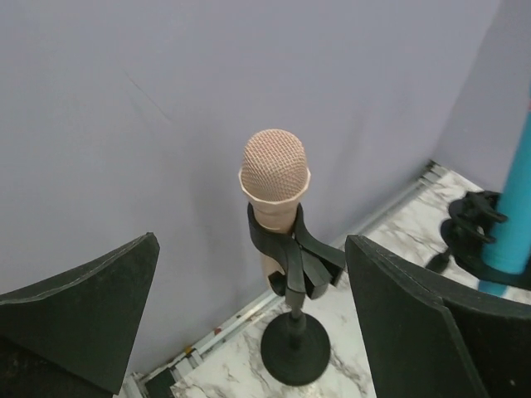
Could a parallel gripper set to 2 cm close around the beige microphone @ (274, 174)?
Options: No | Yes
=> No
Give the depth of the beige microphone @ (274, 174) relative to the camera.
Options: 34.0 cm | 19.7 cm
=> 19.7 cm
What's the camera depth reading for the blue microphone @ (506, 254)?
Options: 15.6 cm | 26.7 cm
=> 26.7 cm
